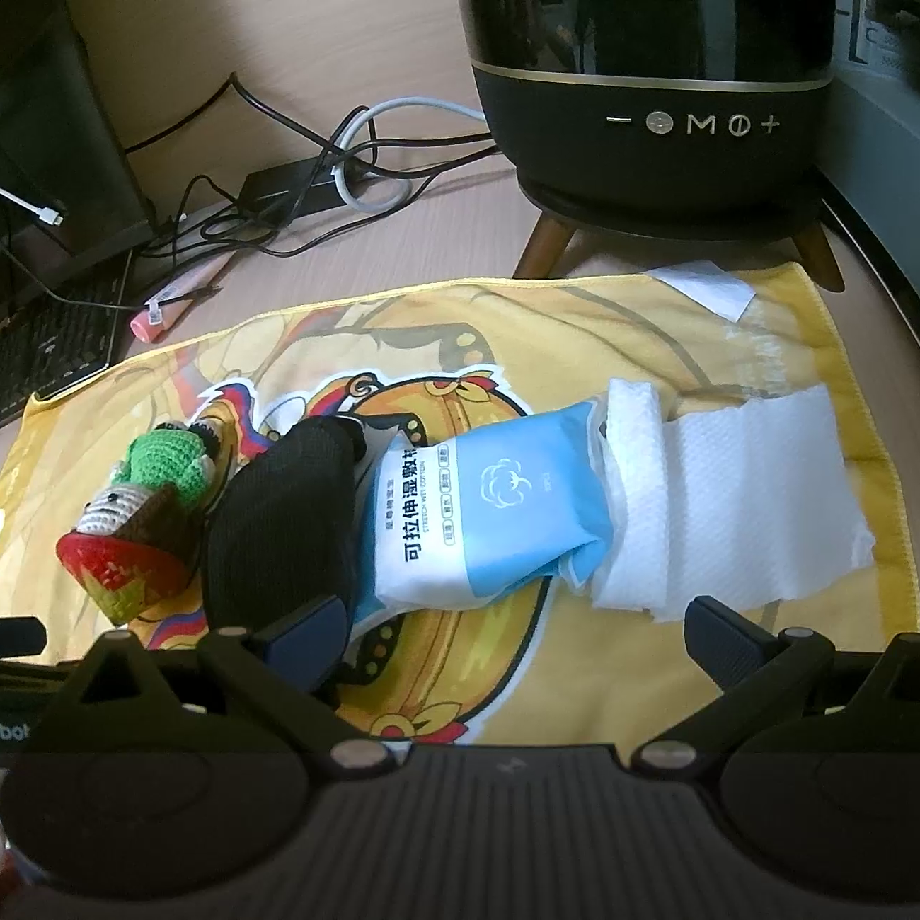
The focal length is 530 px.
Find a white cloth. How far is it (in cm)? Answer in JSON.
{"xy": [761, 512], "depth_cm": 20.8}
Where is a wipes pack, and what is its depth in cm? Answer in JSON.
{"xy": [490, 509], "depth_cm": 19.0}
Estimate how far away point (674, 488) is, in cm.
21.1
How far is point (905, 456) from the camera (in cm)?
21.6
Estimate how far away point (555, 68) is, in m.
0.182
